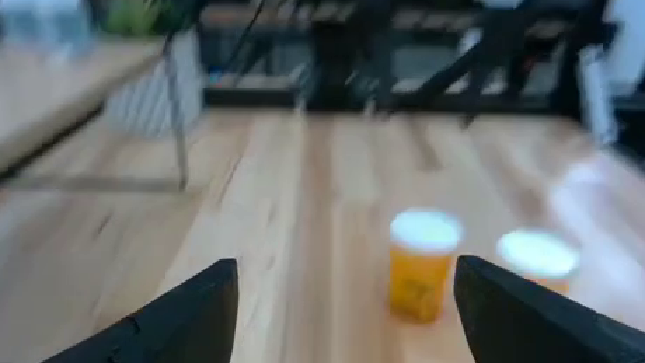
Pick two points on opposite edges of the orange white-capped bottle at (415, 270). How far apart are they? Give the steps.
Physical span ≈ 7.6 cm
Endpoints: (404, 317), (431, 211)
Span in the image = √((431 - 404)² + (317 - 211)²) = 109 px
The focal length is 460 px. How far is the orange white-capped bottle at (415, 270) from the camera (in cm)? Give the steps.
Distance = focal length · physical span / span in the image = 460 · 7.6 / 109 = 32.1 cm
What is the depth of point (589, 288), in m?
0.35
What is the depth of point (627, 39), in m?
3.27
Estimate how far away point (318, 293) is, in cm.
33.8
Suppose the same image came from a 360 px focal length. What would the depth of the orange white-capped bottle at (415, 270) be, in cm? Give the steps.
Distance = focal length · physical span / span in the image = 360 · 7.6 / 109 = 25.1 cm
